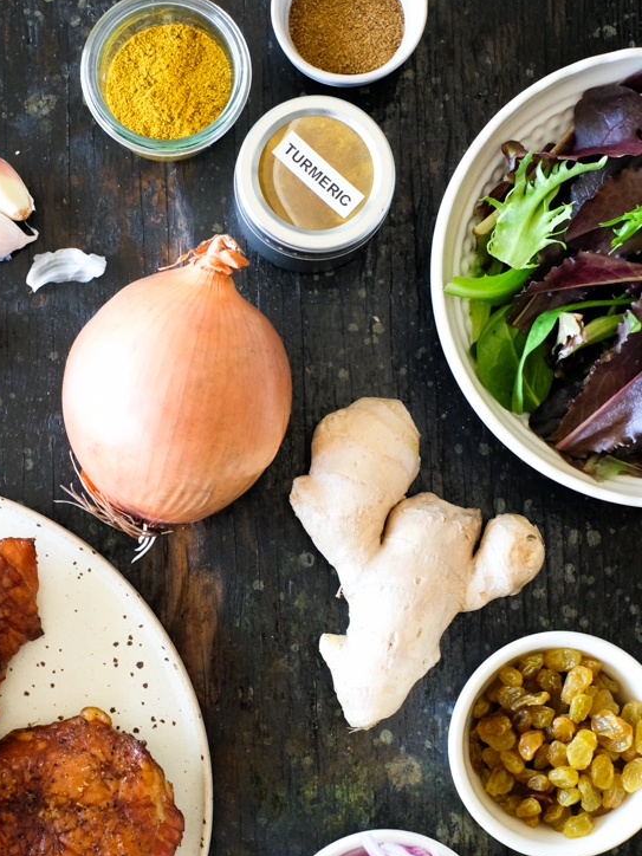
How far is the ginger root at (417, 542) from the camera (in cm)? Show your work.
Endpoints: (343, 714), (536, 527)
True size: about 11.0 cm
Size in the image = sqrt((536 - 343)^2 + (714 - 527)^2) = 269 px
Focal length: about 1740 px
Distance from the camera = focal length * true size / size in the image = 1740 * 11.0 / 269 = 71.2 cm
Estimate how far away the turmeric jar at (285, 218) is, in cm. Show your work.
Endpoints: (314, 95), (314, 270)
True size: about 7.1 cm
Size in the image = 270 - 95 = 175 px
Distance from the camera = focal length * true size / size in the image = 1740 * 7.1 / 175 = 70.6 cm
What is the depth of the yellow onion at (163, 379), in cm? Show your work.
Endpoints: (73, 453), (279, 337)
True size: about 9.1 cm
Size in the image = sqrt((279 - 73)^2 + (453 - 337)^2) = 236 px
Distance from the camera = focal length * true size / size in the image = 1740 * 9.1 / 236 = 67.1 cm
